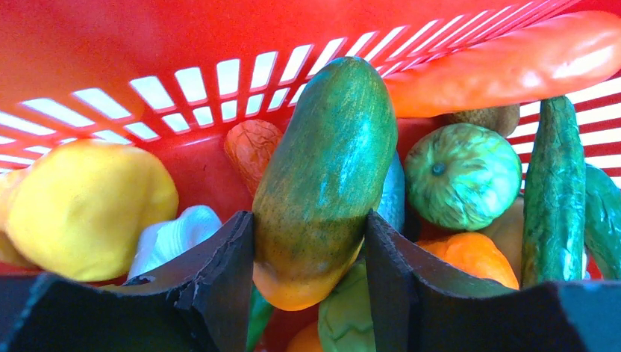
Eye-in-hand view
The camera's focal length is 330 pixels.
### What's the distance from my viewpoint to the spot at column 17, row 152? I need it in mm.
approximately 140 mm

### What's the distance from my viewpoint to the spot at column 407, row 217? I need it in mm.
approximately 235 mm

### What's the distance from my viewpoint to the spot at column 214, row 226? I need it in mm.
approximately 182 mm

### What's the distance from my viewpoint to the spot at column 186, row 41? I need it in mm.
approximately 100 mm

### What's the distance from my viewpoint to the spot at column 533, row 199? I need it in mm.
approximately 191 mm

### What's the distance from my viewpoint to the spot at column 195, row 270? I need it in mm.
approximately 80 mm

